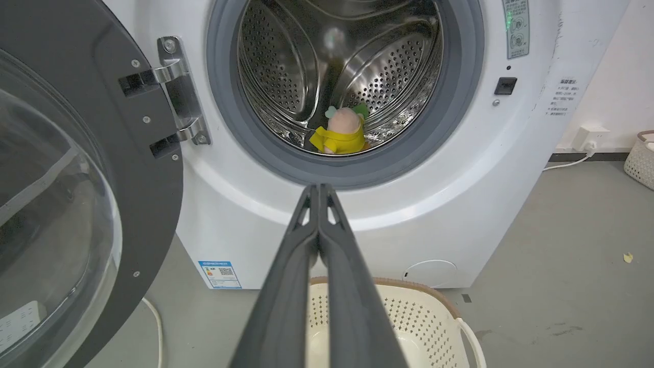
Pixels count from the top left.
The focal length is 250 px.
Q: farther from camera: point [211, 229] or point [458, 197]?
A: Point [211, 229].
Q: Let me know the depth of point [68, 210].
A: Approx. 0.250 m.
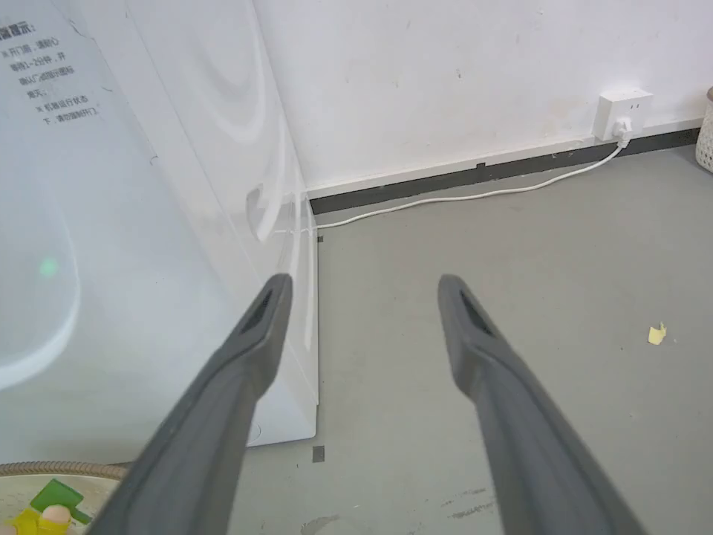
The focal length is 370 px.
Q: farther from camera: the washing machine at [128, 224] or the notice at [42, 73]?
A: The washing machine.
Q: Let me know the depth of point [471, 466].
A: Approx. 0.443 m.
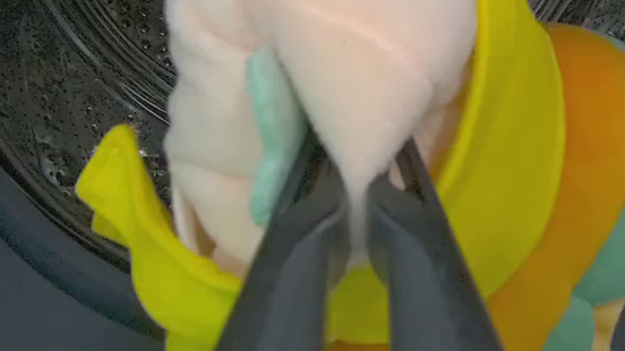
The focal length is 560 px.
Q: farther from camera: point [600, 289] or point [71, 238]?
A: Point [71, 238].
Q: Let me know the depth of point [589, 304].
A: Approx. 0.132 m.
